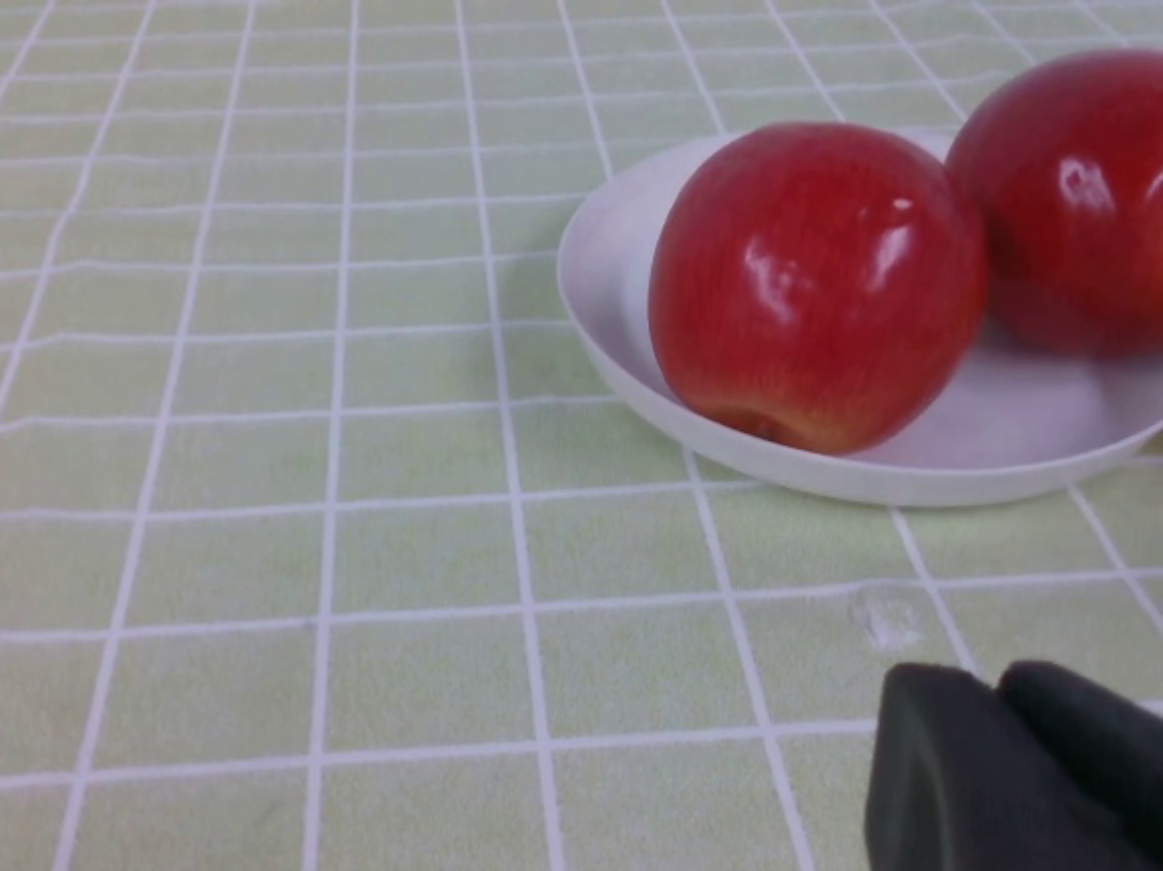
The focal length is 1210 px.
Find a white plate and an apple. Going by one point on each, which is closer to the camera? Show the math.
White plate: pixel (1023, 426), depth ≈ 33.1 cm
Apple: pixel (822, 269), depth ≈ 27.6 cm
Compare the depths: 27.6 < 33.1
Closer: apple
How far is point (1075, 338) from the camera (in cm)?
32.7
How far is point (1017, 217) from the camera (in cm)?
31.7
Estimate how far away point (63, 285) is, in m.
0.396
